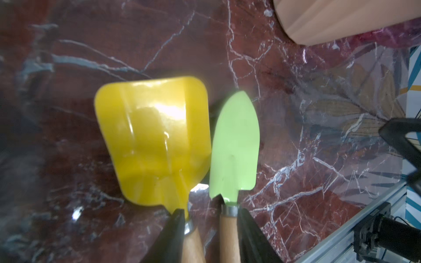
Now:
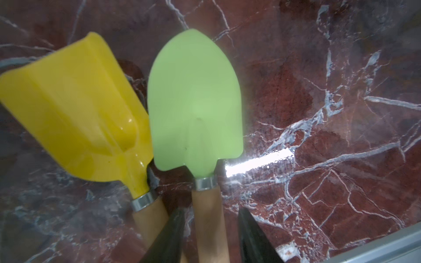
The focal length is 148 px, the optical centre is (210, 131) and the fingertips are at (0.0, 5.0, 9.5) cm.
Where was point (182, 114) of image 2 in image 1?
[224, 151]
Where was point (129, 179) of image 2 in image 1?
[177, 204]
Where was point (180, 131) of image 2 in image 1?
[221, 164]
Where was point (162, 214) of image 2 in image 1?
[199, 237]
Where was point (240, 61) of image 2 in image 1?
[262, 120]
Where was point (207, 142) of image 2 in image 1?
[236, 176]
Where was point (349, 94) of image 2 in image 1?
[307, 154]
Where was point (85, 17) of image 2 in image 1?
[167, 50]
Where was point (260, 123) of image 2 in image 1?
[265, 165]
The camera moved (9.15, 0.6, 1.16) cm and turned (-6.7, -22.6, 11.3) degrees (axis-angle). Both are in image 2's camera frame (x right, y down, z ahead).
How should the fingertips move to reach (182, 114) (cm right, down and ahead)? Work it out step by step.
Match in image 1: (224, 151)
Lens distortion: small
Without the rotation = (224, 151) rotated by (6.7, 22.6, -11.3) degrees = (290, 125)
Shift in x = 290 - 182 = 108 px
Pixels from centre = 290 - 210 = 80 px
Depth = (focal length * move right - pixels from centre * move ahead) / shift = (148 * 9.15 - 80 * 1.16) / 108 = (1354.2 - 92.8) / 108 = 1261.4 / 108 = 11.7 cm
Right of the camera = (x - centre x) * depth / focal length = (182 - 210) * 11.7 / 148 = -2.2 cm
Down from the camera = (y - centre y) * depth / focal length = (114 - 131) * 11.7 / 148 = -1.3 cm
From the fingertips = (right, down, depth) - fingertips = (-2.2, -1.3, 11.7) - (0.0, 5.0, 9.5) = (-2.2, -6.3, 2.2) cm
Between the fingers? no
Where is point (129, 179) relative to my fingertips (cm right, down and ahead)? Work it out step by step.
Match in image 1: (177, 204)
Lens distortion: small
Without the rotation = (177, 204) rotated by (6.7, 22.6, -11.3) degrees = (249, 183)
Shift in x = 249 - 129 = 120 px
Pixels from centre = 249 - 210 = 39 px
Depth = (focal length * move right - pixels from centre * move ahead) / shift = (148 * 9.15 - 39 * 1.16) / 120 = (1354.2 - 45.24) / 120 = 1308.96 / 120 = 10.9 cm
Right of the camera = (x - centre x) * depth / focal length = (129 - 210) * 10.9 / 148 = -6.0 cm
Down from the camera = (y - centre y) * depth / focal length = (179 - 131) * 10.9 / 148 = 3.5 cm
From the fingertips = (right, down, depth) - fingertips = (-6.0, 3.5, 10.9) - (0.0, 5.0, 9.5) = (-6.0, -1.5, 1.4) cm
Between the fingers? no
